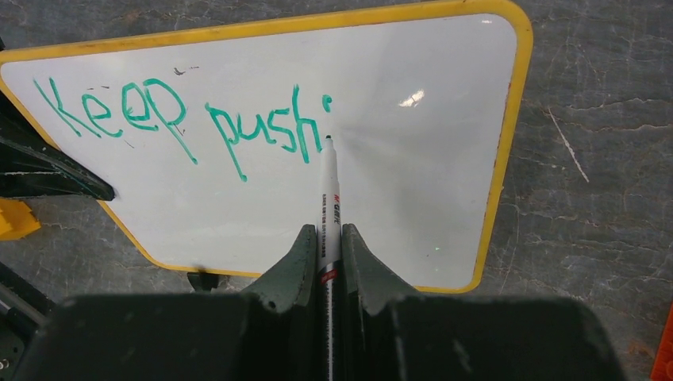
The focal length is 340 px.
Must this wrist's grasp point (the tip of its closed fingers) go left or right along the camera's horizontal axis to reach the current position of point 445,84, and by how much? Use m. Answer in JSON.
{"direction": "right", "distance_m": 0.052}

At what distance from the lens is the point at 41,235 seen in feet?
1.307

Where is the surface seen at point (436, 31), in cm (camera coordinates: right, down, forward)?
(4.3, -6.7, 14.2)

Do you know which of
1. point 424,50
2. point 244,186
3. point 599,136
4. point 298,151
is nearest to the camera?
point 424,50

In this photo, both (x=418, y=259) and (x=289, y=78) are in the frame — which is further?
(x=418, y=259)

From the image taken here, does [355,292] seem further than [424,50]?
No

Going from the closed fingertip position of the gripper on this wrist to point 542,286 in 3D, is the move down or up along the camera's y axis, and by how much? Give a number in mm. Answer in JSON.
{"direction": "down", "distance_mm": 61}

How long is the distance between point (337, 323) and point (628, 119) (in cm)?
30.7

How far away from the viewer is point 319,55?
0.520 feet

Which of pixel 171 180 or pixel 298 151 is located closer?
pixel 298 151

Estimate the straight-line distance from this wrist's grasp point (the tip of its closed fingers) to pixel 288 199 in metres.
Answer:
0.086

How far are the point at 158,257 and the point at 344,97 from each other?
0.812ft

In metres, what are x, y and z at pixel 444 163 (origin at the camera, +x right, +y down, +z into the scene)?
(0.059, -0.016, 0.185)

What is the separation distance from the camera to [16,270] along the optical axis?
0.406 meters

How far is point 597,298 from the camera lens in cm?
27.1

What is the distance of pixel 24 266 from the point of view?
1.321ft

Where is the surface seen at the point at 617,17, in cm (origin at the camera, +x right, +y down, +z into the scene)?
(22.9, -14.2, 27.5)

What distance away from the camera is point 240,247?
0.279 metres

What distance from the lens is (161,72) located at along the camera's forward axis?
0.182 m

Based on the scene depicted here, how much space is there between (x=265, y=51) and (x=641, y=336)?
340mm

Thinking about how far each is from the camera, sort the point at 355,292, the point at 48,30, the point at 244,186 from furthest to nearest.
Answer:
the point at 48,30
the point at 244,186
the point at 355,292

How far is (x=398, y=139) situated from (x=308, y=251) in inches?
3.72

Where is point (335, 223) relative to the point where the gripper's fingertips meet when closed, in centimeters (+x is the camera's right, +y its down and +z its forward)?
(0.1, -0.5, -1.8)

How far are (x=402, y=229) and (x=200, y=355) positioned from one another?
0.204 meters

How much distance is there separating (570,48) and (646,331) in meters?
0.233

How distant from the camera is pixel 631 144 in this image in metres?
0.270

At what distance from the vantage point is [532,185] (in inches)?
11.20
